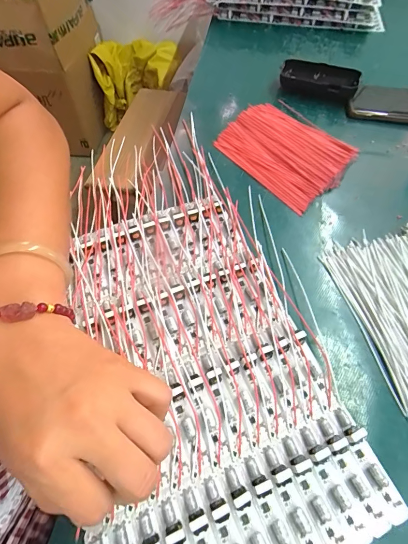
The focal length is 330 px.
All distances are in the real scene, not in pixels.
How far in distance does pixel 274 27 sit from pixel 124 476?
2.281 feet

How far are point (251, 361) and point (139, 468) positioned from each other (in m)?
0.12

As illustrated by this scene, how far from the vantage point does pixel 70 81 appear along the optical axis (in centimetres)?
117.3

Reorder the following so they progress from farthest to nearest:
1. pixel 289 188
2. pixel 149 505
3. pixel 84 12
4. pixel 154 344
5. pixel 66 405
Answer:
pixel 84 12
pixel 289 188
pixel 154 344
pixel 149 505
pixel 66 405

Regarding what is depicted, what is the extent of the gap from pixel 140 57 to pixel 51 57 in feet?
1.14

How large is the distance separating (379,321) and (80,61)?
4.405 feet

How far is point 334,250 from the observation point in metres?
0.32

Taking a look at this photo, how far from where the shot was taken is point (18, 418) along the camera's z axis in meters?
0.16

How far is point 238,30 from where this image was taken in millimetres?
596

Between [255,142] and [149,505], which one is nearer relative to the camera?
[149,505]

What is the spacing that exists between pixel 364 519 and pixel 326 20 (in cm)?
68.0

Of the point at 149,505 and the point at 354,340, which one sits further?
the point at 354,340

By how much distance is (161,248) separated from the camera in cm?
31.3

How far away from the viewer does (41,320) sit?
200mm

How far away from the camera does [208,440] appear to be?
0.24 meters

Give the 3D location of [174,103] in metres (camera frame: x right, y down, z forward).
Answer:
(-0.068, -0.392, 0.745)

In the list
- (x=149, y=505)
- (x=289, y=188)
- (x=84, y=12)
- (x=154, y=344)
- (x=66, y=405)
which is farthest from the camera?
(x=84, y=12)

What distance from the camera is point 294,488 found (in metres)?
0.23

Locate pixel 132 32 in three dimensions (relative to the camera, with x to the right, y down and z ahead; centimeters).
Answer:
(-27.4, -91.8, 121.2)

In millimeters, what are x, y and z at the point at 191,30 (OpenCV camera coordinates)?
(-44, -875, 1147)

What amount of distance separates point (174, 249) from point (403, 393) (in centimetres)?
22.1

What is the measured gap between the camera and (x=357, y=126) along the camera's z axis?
0.43 metres
